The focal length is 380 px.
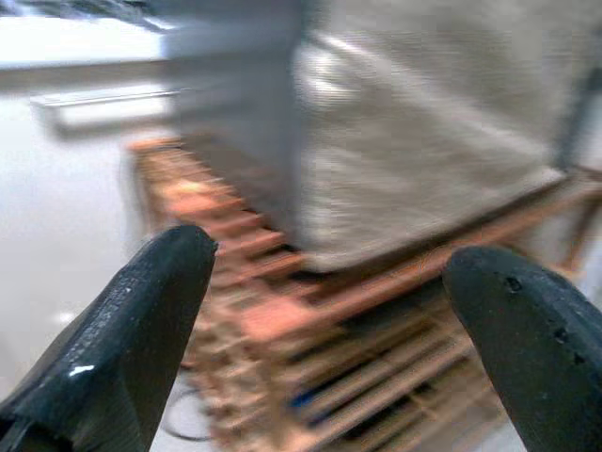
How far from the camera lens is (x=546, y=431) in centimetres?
6.9

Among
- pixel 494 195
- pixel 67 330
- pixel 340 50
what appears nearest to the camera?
pixel 67 330

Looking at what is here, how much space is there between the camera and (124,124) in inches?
24.68

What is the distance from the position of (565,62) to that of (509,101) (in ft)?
0.31

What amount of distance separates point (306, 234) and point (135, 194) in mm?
492

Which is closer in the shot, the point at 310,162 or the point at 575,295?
the point at 575,295

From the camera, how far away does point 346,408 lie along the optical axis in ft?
1.54

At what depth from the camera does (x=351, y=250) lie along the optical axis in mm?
318

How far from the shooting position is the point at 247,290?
0.35 m

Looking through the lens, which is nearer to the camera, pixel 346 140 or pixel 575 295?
pixel 575 295

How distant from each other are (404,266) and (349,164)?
14.2cm

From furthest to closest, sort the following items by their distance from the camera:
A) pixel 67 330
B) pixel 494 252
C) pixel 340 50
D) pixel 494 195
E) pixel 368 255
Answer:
pixel 494 195
pixel 368 255
pixel 340 50
pixel 494 252
pixel 67 330

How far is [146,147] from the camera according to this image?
2.055 ft

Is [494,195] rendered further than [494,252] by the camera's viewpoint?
Yes

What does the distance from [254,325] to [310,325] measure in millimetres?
45

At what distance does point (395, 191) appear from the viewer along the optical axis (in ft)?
1.03

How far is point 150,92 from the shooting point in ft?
2.04

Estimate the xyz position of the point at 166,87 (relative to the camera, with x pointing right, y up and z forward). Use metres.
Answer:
(-0.224, 0.223, 0.626)

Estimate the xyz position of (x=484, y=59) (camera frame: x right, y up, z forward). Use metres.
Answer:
(0.144, 0.128, 0.300)

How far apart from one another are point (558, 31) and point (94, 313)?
16.86 inches

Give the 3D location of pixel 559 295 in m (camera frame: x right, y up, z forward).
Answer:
(0.046, -0.013, 0.068)

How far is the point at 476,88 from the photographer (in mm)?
311

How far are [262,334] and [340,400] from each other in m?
0.23
